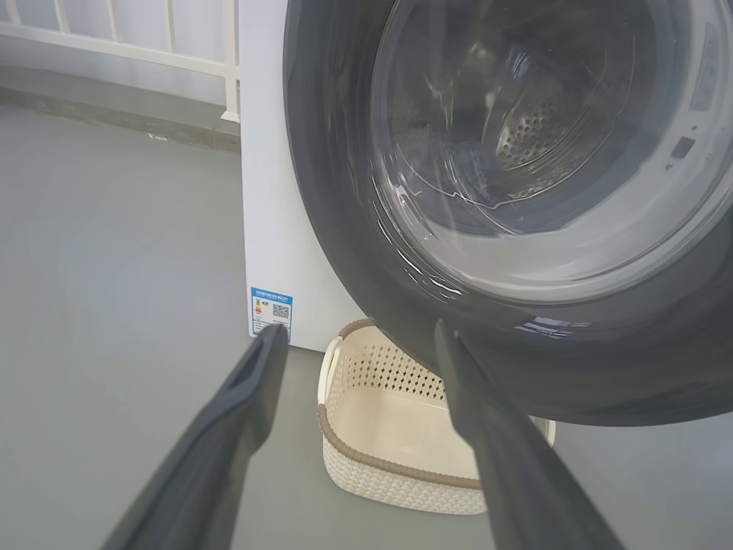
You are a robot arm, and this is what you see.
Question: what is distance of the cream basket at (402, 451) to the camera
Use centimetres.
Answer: 55.1 cm or so.

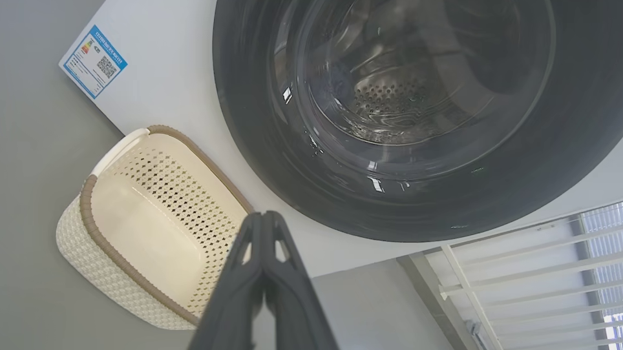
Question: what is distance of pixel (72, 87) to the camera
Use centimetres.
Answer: 47.0 cm or so.

